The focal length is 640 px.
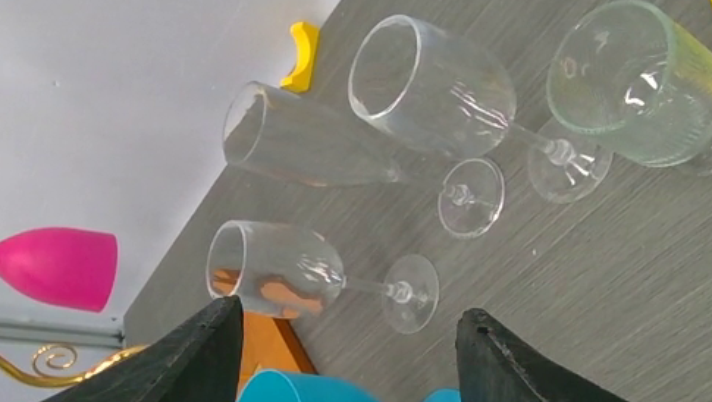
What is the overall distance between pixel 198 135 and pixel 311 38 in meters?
0.22

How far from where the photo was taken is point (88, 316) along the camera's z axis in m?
1.08

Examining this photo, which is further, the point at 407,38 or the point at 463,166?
the point at 463,166

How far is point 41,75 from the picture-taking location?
2.425 ft

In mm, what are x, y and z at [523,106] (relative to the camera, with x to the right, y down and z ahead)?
(129, -72, 495)

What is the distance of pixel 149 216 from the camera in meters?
0.94

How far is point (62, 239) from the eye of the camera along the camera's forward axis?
0.61 metres

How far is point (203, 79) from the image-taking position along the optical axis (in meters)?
0.80

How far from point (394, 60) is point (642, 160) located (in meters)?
0.15

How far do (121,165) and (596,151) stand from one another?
0.64m

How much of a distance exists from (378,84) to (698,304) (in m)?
0.22

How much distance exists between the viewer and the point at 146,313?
1.01 metres

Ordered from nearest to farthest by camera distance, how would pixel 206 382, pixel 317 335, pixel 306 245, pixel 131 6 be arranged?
1. pixel 206 382
2. pixel 306 245
3. pixel 317 335
4. pixel 131 6

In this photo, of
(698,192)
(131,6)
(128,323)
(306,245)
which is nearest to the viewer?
(698,192)

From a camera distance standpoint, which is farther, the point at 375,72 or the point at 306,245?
the point at 306,245

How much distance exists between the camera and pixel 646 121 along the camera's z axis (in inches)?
11.94

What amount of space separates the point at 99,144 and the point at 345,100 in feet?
1.16

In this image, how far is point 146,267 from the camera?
1.02m

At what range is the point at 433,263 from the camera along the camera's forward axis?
1.745 feet

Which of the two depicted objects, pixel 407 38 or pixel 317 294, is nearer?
pixel 407 38

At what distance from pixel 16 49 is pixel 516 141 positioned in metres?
0.55

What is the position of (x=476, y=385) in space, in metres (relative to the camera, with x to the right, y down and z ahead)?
(0.023, 0.036, 0.121)

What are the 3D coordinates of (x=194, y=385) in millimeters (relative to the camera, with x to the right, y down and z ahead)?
(-28, 31, 106)
